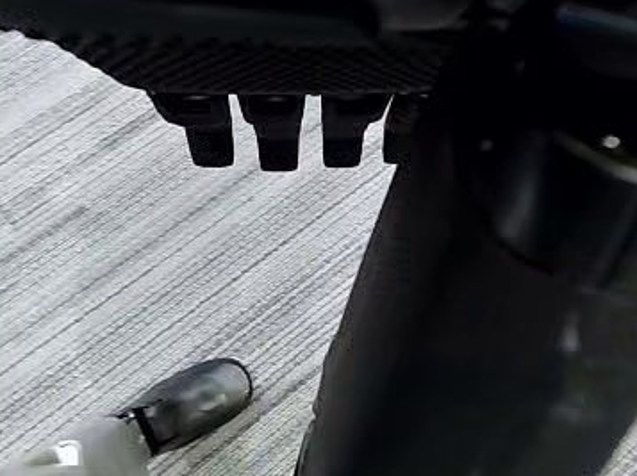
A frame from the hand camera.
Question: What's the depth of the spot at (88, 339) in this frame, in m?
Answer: It's 0.582 metres away.

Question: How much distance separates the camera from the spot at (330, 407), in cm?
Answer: It's 7.5 centimetres away.

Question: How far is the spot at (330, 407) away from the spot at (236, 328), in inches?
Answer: roughly 21.0 inches

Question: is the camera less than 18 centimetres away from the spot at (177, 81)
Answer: Yes.

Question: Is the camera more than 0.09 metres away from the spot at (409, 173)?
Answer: No.

